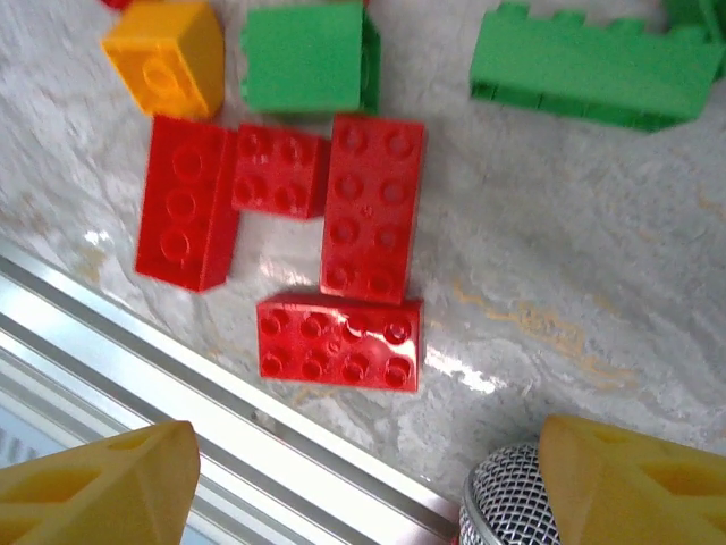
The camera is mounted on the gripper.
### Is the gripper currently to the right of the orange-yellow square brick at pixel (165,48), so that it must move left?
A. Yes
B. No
A. Yes

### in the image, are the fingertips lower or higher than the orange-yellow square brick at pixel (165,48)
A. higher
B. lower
B. lower

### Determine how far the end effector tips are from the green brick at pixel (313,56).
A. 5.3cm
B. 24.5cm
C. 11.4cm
C. 11.4cm

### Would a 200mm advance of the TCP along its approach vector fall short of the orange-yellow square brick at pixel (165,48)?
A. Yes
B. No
B. No

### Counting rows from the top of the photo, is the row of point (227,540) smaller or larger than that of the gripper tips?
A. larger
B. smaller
A. larger

